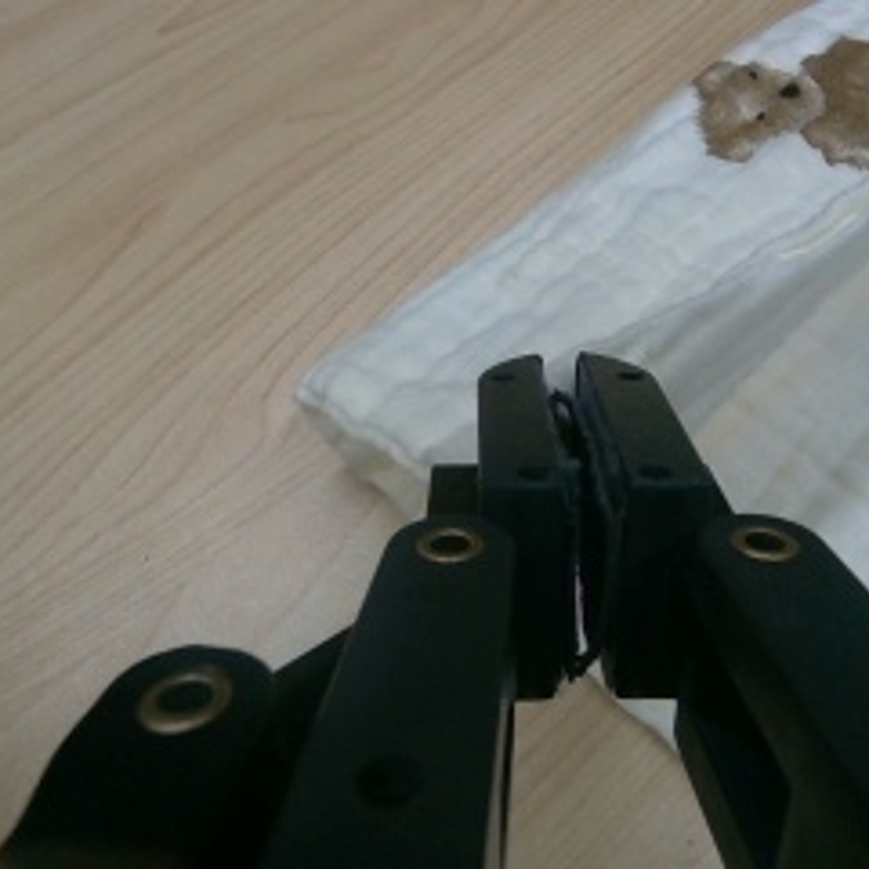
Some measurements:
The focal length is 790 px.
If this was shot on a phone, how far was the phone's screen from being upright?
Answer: around 63 deg
